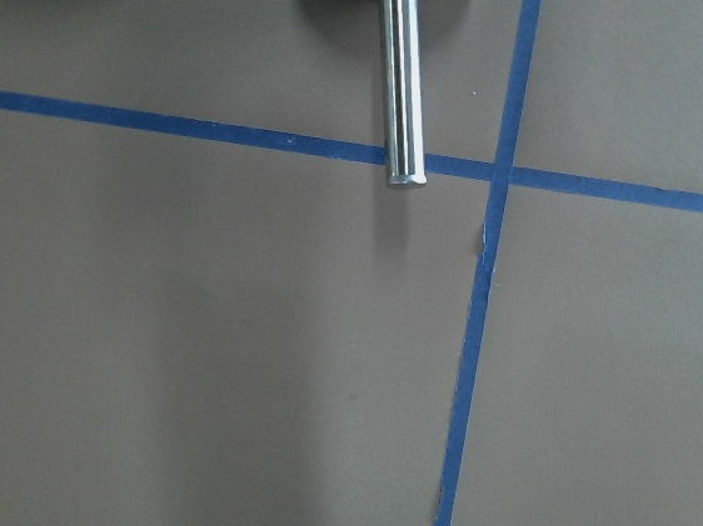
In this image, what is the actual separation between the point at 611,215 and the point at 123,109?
280 mm

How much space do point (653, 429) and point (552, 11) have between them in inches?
9.63

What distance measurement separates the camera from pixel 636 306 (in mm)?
327

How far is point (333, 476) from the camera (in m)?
0.341

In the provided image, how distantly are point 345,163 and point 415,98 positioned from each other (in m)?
0.068

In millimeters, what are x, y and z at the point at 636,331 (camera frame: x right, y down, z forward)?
(163, 40, 328)

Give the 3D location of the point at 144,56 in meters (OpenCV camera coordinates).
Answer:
(-0.115, -0.115, 0.324)

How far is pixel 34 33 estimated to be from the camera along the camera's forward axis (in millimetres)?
325

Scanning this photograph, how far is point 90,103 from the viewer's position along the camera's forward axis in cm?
32.7

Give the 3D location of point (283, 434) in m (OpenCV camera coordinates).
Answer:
(-0.040, 0.101, 0.340)

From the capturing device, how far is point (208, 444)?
0.342 m

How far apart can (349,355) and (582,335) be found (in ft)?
0.440

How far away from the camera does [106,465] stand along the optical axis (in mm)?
345

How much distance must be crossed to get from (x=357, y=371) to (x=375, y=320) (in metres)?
0.032

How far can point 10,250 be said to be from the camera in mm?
337

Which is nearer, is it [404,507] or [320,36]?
[320,36]

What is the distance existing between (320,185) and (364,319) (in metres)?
0.081

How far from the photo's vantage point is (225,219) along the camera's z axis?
0.331 meters

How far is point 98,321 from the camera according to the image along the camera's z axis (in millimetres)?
338
